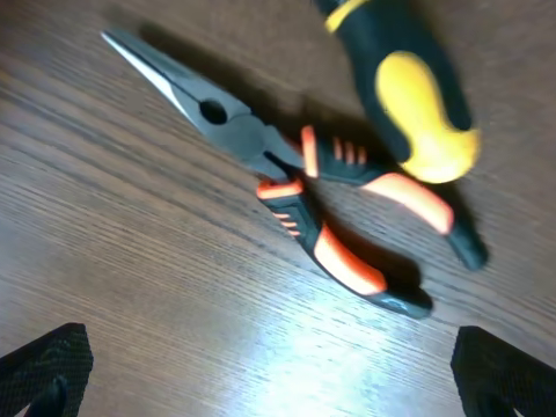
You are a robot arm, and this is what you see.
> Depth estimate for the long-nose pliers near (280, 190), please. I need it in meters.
0.141 m
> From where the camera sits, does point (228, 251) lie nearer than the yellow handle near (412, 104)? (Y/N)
N
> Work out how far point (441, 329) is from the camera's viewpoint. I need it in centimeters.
18.4 cm
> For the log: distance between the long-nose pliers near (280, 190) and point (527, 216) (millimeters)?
106 mm
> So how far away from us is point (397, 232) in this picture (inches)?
6.5 in
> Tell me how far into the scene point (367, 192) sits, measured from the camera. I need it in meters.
0.158 m
